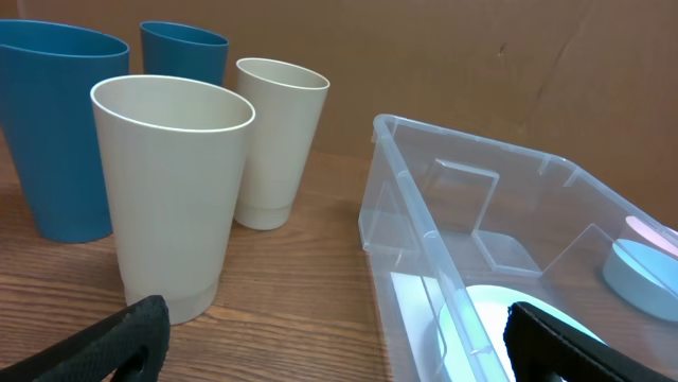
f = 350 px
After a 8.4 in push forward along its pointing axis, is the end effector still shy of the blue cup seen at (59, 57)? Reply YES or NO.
NO.
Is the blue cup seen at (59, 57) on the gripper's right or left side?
left
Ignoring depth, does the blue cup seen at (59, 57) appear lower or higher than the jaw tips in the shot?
Higher.
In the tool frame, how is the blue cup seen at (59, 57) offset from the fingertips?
7.2 in to the left, 2.1 in up and 6.5 in forward.
